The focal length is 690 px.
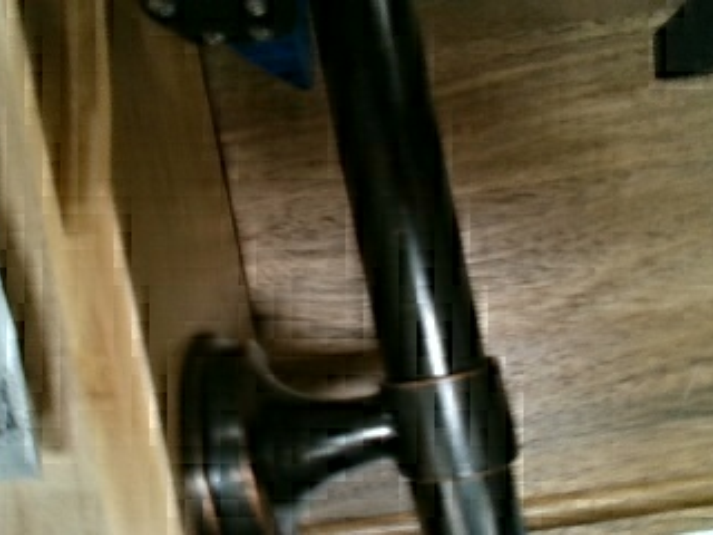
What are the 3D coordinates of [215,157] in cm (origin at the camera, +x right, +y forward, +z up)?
(-4.2, 20.4, 3.3)

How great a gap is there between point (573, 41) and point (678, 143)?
0.04 meters

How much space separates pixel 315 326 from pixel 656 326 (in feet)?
0.33

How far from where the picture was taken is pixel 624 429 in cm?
20.3

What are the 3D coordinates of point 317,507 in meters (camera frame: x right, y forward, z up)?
(-0.012, 0.208, -0.072)

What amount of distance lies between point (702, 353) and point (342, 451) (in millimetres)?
121

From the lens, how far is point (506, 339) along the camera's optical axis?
20.5 centimetres

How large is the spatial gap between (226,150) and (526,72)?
0.09m

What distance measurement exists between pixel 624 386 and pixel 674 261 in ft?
0.13

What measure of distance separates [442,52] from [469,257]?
0.202ft

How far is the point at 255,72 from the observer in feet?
0.68

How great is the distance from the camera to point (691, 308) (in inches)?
7.94

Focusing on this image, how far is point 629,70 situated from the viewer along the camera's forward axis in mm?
202

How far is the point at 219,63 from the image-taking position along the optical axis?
0.685ft

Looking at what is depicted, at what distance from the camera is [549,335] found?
204 millimetres

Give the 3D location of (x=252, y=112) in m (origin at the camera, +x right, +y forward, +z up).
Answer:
(-0.032, 0.208, 0.047)

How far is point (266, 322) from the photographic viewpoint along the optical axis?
209mm

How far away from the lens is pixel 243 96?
209 millimetres
